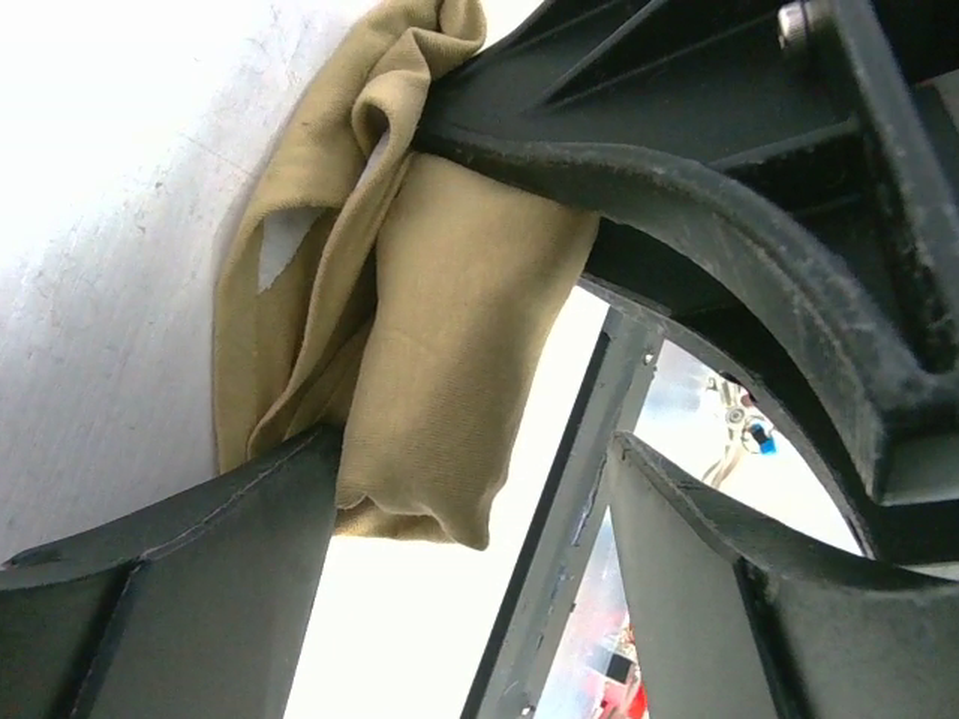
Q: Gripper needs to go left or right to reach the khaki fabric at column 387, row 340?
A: Left
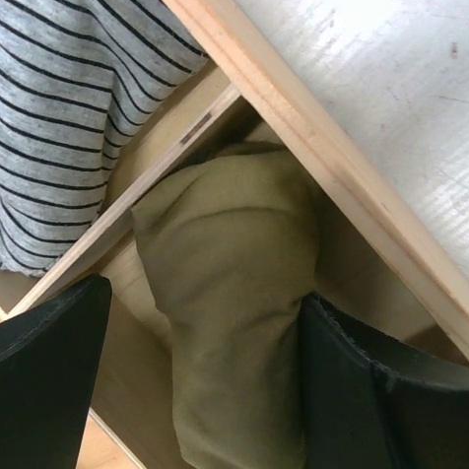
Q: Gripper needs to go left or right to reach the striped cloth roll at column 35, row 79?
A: Left
